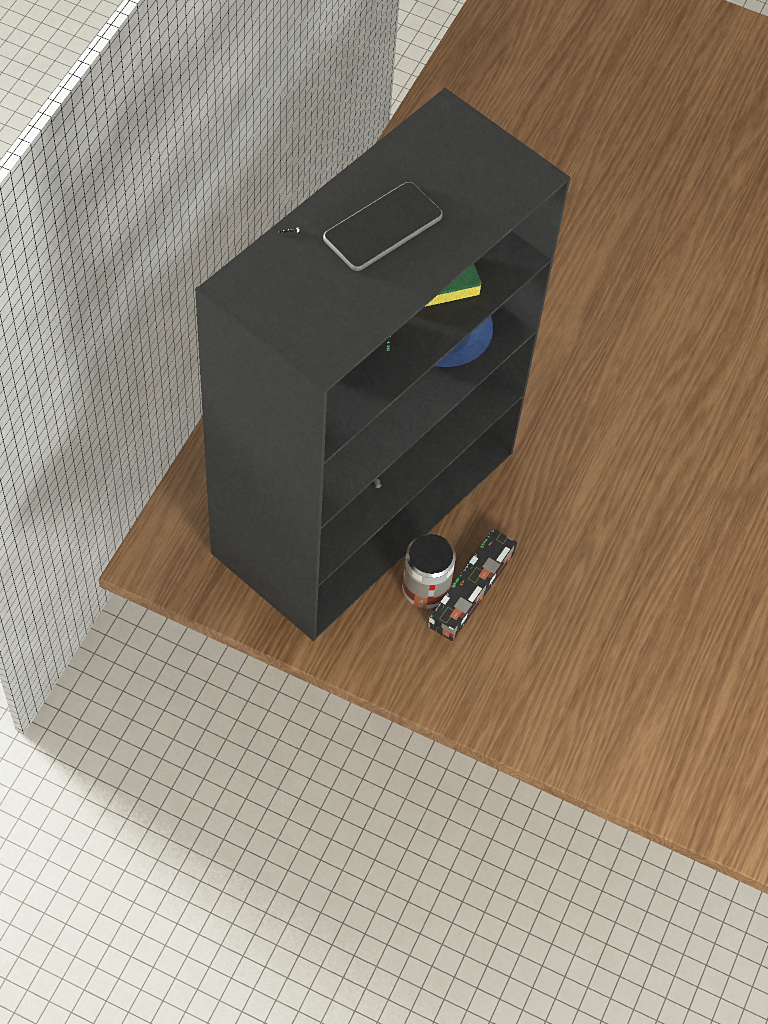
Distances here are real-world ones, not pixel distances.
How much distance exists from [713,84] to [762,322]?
53.5cm

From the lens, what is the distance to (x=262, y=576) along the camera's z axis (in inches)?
110.95

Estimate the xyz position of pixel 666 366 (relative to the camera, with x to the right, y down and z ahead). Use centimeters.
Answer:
(47.0, -24.2, 313.3)

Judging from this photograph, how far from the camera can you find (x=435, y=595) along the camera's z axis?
2.845 m

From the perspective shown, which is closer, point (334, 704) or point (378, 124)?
point (334, 704)

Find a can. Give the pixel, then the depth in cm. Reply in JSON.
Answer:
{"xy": [428, 570], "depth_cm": 279.2}

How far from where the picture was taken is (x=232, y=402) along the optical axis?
2471mm

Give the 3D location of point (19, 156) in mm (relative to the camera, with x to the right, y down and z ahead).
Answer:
(-498, -486, 2573)

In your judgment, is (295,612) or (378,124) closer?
(295,612)

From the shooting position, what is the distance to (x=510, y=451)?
3022 mm

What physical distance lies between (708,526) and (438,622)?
47.9 centimetres

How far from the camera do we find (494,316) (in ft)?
8.997

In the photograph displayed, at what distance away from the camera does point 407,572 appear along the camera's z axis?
9.261ft

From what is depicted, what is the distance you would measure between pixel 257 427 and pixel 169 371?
1120mm

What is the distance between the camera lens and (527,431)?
305.4 cm

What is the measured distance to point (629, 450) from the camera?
119.93 inches

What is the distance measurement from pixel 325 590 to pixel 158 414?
84.6cm

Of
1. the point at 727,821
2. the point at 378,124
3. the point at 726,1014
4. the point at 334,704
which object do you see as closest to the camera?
the point at 727,821
